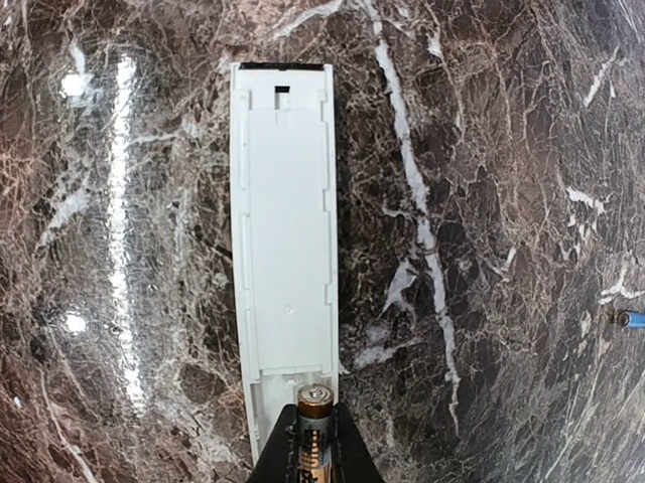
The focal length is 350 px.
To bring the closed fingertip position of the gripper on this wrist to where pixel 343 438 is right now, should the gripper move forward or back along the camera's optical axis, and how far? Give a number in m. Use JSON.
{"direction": "back", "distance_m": 0.021}

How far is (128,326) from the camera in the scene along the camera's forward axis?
0.352 feet

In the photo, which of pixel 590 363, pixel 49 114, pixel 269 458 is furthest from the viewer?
pixel 590 363

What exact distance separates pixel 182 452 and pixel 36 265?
0.302 ft

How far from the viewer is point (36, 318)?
99 mm

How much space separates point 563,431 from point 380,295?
0.582 ft

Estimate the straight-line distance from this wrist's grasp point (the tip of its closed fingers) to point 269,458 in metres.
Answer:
0.031

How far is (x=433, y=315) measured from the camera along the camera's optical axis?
0.129 m

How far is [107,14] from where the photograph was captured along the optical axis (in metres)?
0.094

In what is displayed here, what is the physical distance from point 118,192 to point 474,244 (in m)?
0.135

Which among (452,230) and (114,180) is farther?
(452,230)

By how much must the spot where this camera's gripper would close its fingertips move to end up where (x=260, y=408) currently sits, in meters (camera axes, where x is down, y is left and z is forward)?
(-0.002, 0.016, 0.002)

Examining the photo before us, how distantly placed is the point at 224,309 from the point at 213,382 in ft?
0.095

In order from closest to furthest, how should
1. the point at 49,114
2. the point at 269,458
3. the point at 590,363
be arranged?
the point at 269,458 → the point at 49,114 → the point at 590,363

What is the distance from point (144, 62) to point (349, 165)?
0.268 ft

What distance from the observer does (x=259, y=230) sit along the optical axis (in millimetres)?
91

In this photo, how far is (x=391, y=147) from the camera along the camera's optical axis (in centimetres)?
11.9

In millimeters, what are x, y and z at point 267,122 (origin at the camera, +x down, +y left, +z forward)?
(-32, 12, 89)

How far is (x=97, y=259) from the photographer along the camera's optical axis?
10.3 centimetres

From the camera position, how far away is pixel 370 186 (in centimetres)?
11.9

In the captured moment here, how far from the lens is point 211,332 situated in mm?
113

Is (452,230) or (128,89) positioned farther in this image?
(452,230)

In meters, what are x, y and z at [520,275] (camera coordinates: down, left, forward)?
(0.015, -0.094, 0.137)

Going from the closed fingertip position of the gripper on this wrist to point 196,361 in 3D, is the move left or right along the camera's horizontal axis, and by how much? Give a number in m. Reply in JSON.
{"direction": "left", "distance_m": 0.042}

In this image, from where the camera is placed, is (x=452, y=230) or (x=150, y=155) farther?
(x=452, y=230)

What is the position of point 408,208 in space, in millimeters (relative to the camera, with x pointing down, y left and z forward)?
(-12, -35, 123)

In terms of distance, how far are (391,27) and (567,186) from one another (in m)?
0.115
